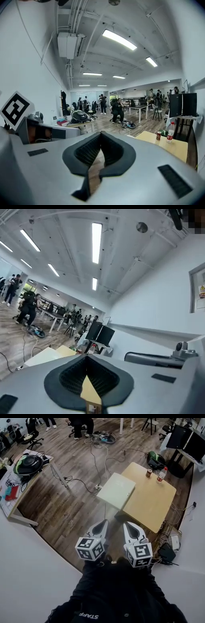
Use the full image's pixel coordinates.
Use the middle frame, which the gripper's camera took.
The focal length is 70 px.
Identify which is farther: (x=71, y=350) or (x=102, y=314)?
(x=102, y=314)

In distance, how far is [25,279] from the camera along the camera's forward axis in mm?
3721

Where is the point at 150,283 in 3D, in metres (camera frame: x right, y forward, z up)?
(1.145, 1.619, 0.657)

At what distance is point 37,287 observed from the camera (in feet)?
14.497

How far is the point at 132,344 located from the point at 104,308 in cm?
365.7

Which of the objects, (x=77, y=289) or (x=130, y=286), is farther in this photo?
(x=77, y=289)

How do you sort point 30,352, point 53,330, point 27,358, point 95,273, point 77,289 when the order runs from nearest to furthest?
1. point 27,358
2. point 30,352
3. point 53,330
4. point 95,273
5. point 77,289

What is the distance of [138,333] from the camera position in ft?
4.932

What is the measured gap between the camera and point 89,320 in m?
4.386

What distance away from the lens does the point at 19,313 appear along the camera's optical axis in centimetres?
188.1

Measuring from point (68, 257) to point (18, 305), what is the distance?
3844mm

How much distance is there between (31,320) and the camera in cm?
178.3

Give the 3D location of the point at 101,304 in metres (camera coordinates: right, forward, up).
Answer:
(-0.075, 5.016, 0.447)

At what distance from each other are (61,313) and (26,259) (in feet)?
17.145

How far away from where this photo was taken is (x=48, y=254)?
3.041m

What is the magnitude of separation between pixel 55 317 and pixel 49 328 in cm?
86.3

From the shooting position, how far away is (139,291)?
210.4cm
